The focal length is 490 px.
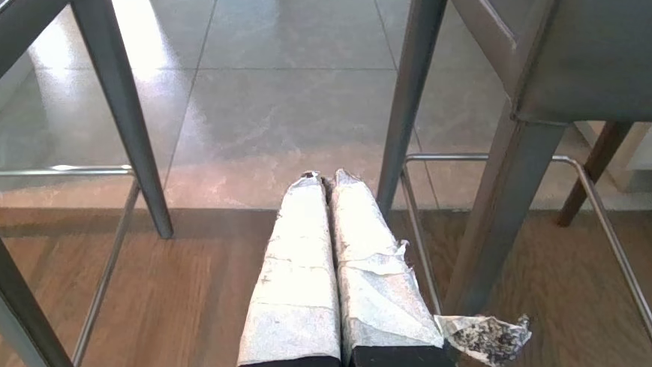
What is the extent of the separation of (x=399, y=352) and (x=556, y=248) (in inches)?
41.54

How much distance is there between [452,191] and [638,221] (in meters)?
0.392

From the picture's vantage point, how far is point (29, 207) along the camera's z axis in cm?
102.4

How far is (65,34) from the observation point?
1641 mm

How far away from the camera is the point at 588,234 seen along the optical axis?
41.94 inches

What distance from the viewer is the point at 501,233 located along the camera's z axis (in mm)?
478

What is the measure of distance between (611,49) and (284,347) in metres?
0.357

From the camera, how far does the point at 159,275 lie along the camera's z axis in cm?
91.8

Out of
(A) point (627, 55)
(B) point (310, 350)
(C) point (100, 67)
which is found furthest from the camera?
(C) point (100, 67)

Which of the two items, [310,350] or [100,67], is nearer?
[310,350]

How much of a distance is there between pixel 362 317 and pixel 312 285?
0.53 inches

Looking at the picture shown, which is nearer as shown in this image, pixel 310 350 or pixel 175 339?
pixel 310 350

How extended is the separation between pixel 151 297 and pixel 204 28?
45.02 inches

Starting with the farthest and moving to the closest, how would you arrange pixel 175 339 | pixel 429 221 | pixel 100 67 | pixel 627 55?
pixel 429 221, pixel 175 339, pixel 100 67, pixel 627 55

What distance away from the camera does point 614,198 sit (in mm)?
1153

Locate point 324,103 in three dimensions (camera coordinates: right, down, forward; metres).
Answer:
(-0.009, -0.224, 1.397)

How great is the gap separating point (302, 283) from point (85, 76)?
156.6 centimetres

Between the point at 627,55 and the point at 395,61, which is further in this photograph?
the point at 395,61

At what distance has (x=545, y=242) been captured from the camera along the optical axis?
1041 millimetres

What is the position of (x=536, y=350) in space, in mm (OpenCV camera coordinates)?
(360, 290, 853)

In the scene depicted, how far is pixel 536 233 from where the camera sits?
1061 millimetres

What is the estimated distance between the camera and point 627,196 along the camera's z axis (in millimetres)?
1159

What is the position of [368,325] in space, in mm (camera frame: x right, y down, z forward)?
(8, 27, 91)
